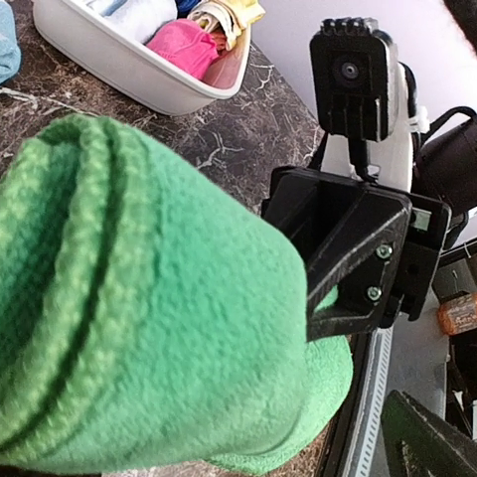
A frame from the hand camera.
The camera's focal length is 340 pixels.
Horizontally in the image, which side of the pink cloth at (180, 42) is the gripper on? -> Right.
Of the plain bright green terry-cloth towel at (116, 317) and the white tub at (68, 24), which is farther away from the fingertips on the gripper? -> The white tub.
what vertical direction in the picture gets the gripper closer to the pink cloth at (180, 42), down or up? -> Up.
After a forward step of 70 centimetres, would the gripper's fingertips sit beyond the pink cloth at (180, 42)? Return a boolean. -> True
